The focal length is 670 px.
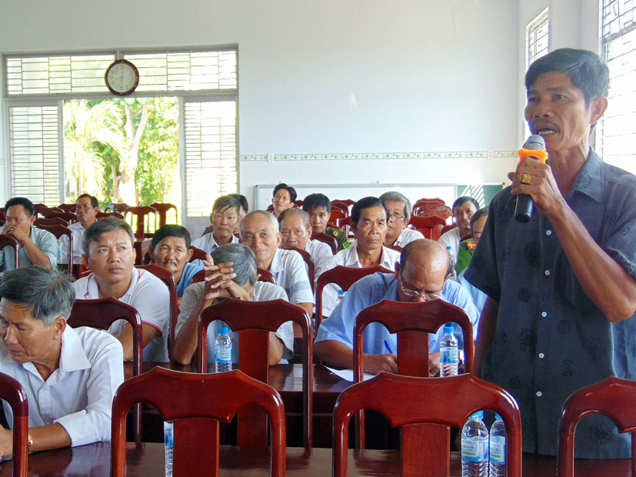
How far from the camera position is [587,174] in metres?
1.31

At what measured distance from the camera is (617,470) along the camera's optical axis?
133 centimetres

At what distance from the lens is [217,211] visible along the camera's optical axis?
182 inches

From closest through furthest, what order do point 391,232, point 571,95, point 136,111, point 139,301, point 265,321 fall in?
point 571,95 → point 265,321 → point 139,301 → point 391,232 → point 136,111

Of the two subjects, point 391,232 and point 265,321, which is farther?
point 391,232

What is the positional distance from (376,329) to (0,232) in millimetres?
4189

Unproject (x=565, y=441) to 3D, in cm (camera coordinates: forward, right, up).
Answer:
(113, 42, -34)

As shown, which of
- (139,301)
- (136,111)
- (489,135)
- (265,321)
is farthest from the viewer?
(136,111)

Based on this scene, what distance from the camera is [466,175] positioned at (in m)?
8.22

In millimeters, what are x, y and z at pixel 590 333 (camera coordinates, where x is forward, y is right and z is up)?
(1290, 528, -184)

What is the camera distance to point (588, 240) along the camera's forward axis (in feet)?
3.90

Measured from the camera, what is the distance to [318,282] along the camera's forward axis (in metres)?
3.09

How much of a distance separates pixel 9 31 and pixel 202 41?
254cm

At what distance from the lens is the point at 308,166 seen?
332 inches

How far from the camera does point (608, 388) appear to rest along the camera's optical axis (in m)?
1.11

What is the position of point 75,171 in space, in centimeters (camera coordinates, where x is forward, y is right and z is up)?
(1381, -499, 137)

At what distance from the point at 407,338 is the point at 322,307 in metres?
1.31

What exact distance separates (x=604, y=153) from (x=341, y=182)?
139 inches

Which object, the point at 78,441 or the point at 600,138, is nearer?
the point at 78,441

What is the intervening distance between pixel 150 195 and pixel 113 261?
12.2 metres

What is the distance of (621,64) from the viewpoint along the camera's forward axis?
5.10m

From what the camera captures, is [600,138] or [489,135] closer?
[600,138]

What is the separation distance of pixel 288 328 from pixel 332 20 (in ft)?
20.8
